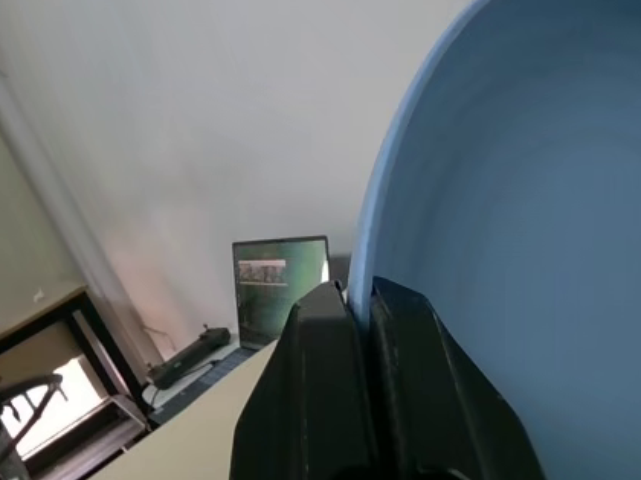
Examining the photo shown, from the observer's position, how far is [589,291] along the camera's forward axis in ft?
0.466

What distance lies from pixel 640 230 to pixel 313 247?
0.830 metres

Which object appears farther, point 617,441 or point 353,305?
point 617,441

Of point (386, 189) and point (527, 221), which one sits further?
point (527, 221)

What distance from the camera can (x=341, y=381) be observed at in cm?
7.0

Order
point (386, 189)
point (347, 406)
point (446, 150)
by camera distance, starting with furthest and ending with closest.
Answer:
1. point (446, 150)
2. point (386, 189)
3. point (347, 406)

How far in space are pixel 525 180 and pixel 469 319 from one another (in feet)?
0.115

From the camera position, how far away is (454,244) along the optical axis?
126mm

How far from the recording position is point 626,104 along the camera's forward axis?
0.152 meters

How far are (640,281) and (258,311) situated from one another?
0.980 m

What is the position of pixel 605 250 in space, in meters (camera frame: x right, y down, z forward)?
(0.067, 0.003, 0.146)

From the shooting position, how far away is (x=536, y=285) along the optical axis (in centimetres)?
13.5

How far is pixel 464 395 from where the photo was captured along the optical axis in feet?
0.229

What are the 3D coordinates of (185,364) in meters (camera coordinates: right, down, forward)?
(-0.262, 0.244, 1.161)

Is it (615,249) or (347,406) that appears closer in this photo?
(347,406)

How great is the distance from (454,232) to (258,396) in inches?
2.70

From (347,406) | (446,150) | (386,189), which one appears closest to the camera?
(347,406)

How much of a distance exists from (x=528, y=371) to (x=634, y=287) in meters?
0.039

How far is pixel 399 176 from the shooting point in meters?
0.106

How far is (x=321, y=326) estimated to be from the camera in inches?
3.05

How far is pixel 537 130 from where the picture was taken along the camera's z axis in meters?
0.139

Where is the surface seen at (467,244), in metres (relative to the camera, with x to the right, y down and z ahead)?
(0.031, 0.001, 0.128)

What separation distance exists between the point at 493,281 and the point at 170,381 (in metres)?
1.089
